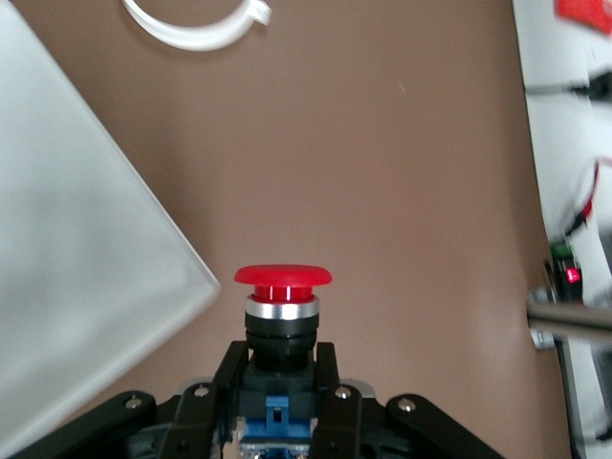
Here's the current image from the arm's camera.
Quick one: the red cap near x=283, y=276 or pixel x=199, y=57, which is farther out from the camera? pixel x=199, y=57
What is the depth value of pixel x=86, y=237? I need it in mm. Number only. 291
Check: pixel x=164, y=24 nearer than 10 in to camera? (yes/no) no
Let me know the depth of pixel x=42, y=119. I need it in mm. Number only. 275
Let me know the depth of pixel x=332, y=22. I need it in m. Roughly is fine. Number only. 0.48
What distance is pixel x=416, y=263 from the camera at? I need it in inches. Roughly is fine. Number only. 19
